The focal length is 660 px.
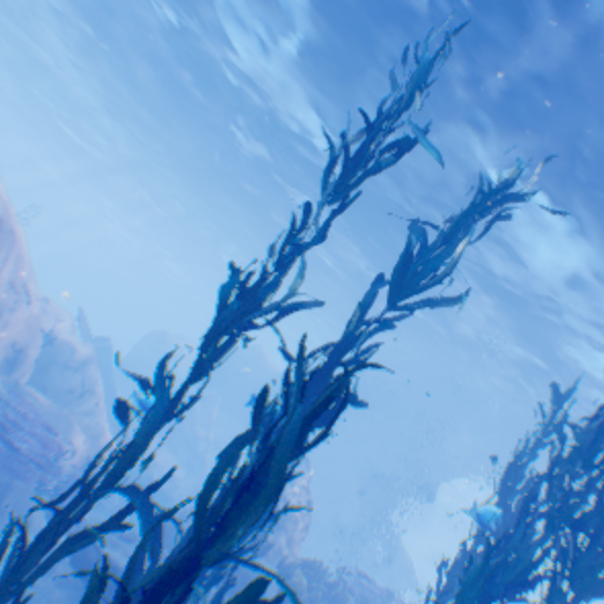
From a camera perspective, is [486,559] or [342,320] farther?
[342,320]

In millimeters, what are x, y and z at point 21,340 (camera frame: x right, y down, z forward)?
(-6286, 779, 16710)

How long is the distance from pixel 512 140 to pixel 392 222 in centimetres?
847

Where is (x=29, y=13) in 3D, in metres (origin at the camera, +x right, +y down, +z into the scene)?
(-11.66, -12.85, 30.23)

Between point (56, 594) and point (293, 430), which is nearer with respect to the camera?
point (293, 430)

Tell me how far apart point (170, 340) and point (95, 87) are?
44.8 ft

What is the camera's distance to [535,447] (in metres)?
9.58

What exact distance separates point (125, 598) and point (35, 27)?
32593 millimetres

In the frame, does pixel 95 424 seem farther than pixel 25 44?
No

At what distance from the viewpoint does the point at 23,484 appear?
1405 centimetres

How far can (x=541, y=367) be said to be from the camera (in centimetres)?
2415

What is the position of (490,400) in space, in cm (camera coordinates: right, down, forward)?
(954, 481, 3206)

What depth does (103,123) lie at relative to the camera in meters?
37.6

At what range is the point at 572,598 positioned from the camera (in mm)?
6285

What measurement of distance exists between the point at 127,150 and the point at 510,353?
82.1 ft

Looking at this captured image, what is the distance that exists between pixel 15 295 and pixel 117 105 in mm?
19050

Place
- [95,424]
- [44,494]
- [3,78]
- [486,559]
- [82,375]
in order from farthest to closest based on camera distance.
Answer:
1. [3,78]
2. [82,375]
3. [95,424]
4. [44,494]
5. [486,559]

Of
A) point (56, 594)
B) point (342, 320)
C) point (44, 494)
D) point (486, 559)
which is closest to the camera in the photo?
point (486, 559)

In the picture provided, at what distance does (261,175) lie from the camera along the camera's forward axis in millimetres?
27434

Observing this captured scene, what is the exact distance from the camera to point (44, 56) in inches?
1353

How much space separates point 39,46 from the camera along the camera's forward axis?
109ft

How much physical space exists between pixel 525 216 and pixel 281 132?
9.63m

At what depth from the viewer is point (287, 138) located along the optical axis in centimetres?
2259
